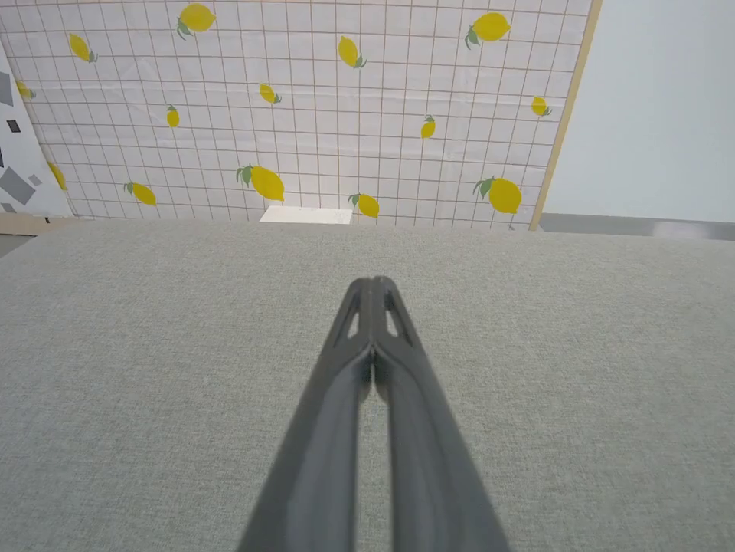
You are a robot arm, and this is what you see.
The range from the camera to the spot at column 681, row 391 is 244mm.
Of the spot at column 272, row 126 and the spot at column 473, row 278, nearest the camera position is the spot at column 473, row 278.
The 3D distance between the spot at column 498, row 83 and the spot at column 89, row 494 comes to 821mm.
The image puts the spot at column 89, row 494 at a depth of 189mm.
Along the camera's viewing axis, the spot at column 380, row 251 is 374mm out.
